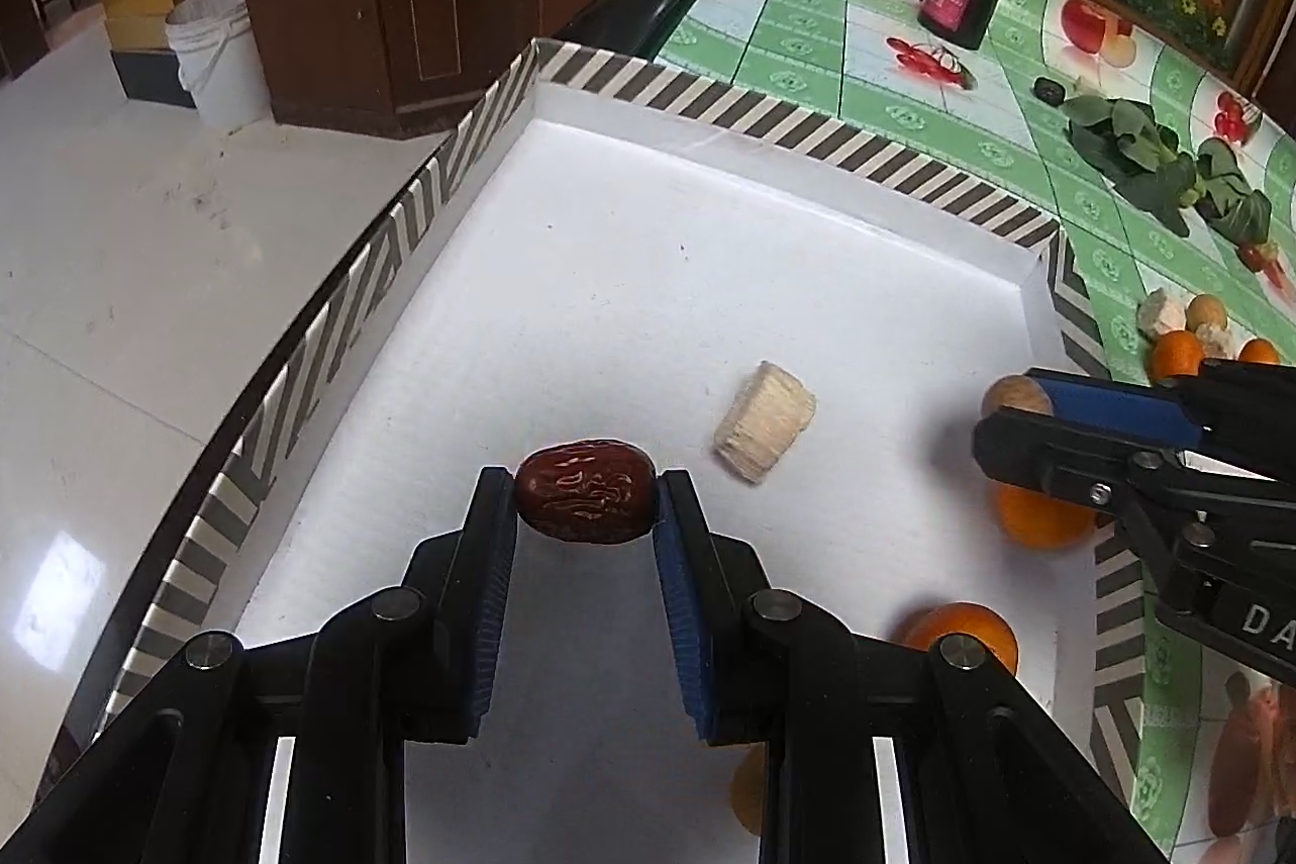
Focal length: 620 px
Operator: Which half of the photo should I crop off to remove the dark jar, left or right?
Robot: Right.
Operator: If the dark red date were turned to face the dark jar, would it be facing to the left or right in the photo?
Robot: Right.
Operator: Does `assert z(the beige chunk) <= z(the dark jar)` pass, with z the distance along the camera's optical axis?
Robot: Yes.
